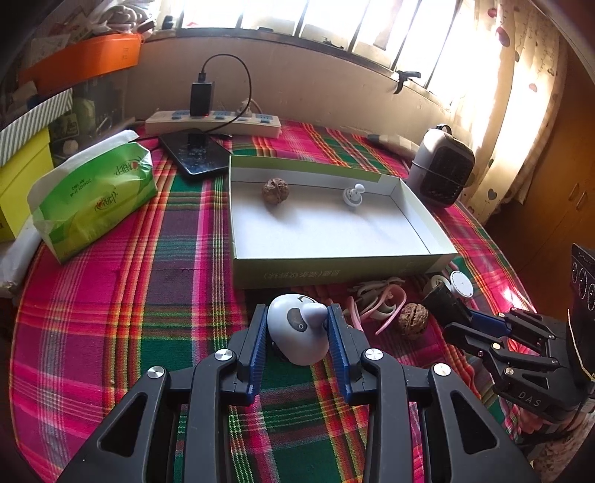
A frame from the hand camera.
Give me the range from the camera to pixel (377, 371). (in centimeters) approximately 6.9 centimetres
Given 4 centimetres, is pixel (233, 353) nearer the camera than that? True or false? false
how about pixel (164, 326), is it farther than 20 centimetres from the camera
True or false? false
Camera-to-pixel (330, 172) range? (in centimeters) approximately 27.2 centimetres
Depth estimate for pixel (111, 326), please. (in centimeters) approximately 11.5 centimetres
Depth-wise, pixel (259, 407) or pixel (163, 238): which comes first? pixel (259, 407)
